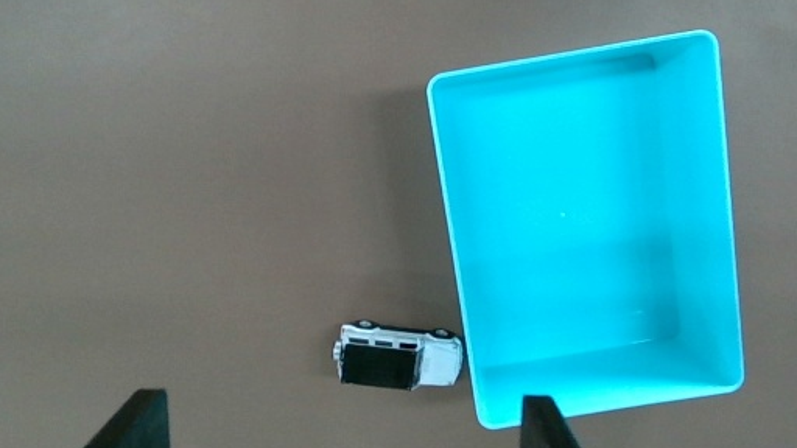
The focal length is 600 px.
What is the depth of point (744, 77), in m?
0.591
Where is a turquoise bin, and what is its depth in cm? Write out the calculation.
Location: (584, 159)
Edges: (453, 251), (730, 209)
Size in the image = sqrt((730 - 453)**2 + (251 - 209)**2) = 280 px
Real size ~ 25.4 cm
Distance = focal length * real size / size in the image = 600 * 25.4 / 280 = 54.4 cm
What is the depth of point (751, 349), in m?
0.634
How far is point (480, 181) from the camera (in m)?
0.608
